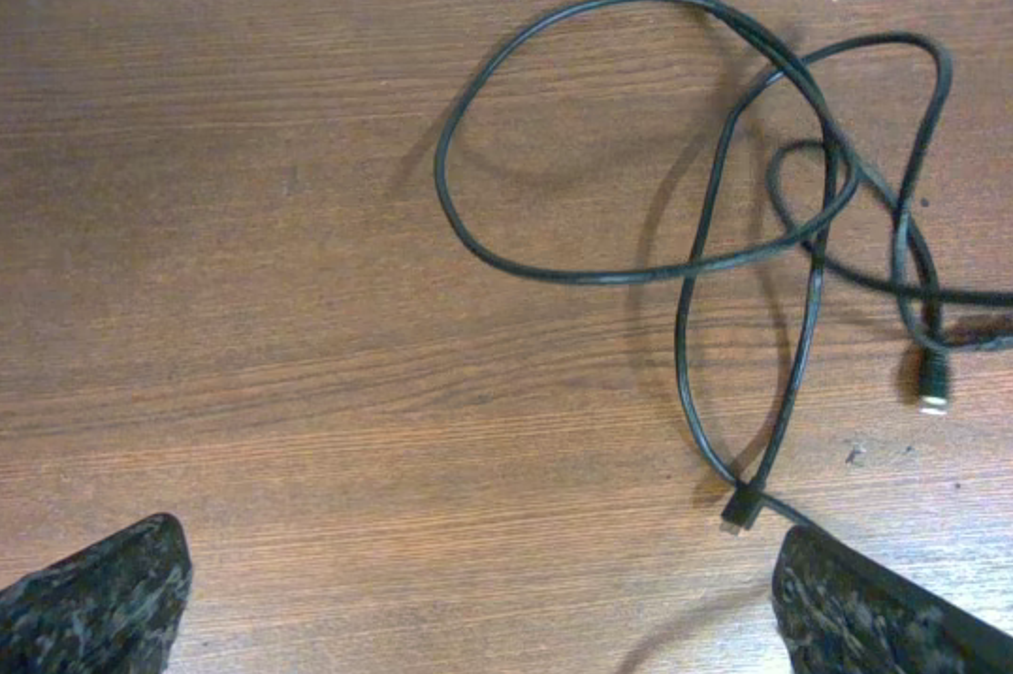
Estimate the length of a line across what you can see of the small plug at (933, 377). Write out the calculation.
Physical span ≈ 3.4 cm
Endpoints: (933, 351), (933, 413)
Apparent span = 413 - 351 = 62 px
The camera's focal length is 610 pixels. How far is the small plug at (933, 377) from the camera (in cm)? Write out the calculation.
Depth = focal length * physical span / apparent span = 610 * 3.4 / 62 = 33.5 cm
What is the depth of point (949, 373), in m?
0.335
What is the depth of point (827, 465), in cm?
32.8
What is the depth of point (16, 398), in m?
0.328
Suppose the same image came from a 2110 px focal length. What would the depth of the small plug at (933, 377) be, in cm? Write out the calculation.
Depth = focal length * physical span / apparent span = 2110 * 3.4 / 62 = 115.7 cm
